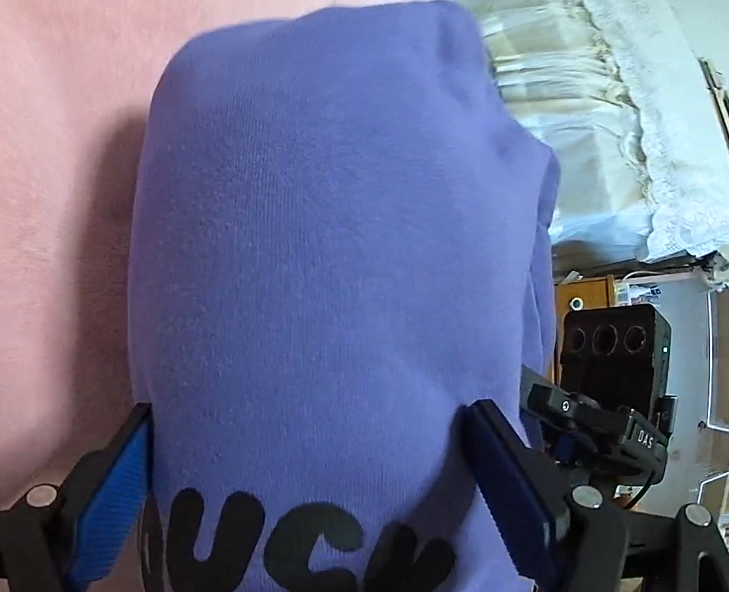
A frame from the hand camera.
the depth at the bundled purple sweatshirt seen at 333,266? Roughly is fine.
Answer:
0.11 metres
camera to point 269,457 distance pls
Roughly is fine.
Answer:
0.10 metres
Find the distance between point 445,319 and the camera. Roughly is fine.
Answer:
0.12 metres
the depth at point 314,248? Roughly is fine.
Answer:
0.11 metres
distance from camera to point 383,227? Roughly is fine.
Answer:
0.11 metres
Let me check the distance from point 314,248 to point 361,567. Roughly is fine.
Answer:
0.08 metres
point 65,557 further than 0.1 metres from cam
Answer:
No
